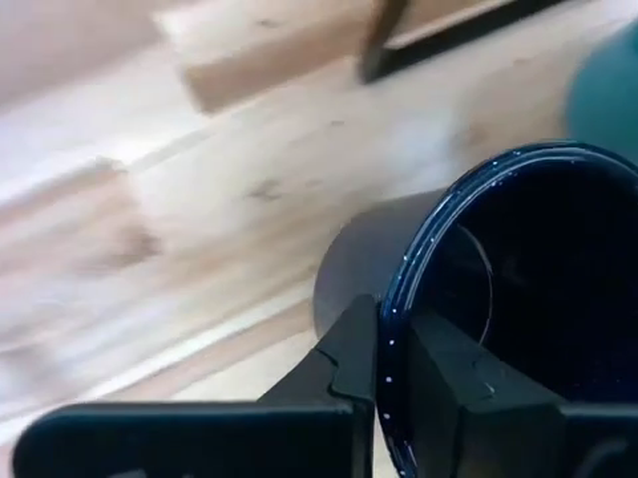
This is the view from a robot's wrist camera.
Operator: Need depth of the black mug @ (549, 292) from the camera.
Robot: 146 millimeters.
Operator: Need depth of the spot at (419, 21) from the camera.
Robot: 197 millimeters.
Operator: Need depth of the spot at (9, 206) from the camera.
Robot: 186 millimeters.
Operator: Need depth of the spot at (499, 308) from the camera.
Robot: 166 millimeters.
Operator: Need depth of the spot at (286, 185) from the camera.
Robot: 197 millimeters.
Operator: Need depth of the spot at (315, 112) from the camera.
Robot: 196 millimeters.
